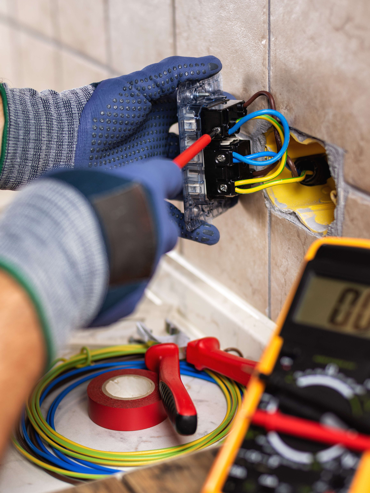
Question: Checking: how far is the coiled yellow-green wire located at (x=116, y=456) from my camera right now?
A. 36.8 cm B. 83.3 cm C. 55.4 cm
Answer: C

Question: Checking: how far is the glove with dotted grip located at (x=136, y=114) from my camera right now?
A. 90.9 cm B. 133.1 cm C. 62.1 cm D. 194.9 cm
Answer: C

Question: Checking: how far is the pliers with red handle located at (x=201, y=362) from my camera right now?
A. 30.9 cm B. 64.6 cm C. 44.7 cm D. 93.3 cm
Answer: B

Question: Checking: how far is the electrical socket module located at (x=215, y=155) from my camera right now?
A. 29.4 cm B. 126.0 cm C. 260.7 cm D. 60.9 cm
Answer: D

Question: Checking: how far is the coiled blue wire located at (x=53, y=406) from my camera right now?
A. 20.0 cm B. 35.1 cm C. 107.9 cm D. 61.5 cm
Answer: D

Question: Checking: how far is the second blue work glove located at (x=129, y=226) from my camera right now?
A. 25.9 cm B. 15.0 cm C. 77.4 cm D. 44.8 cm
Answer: D

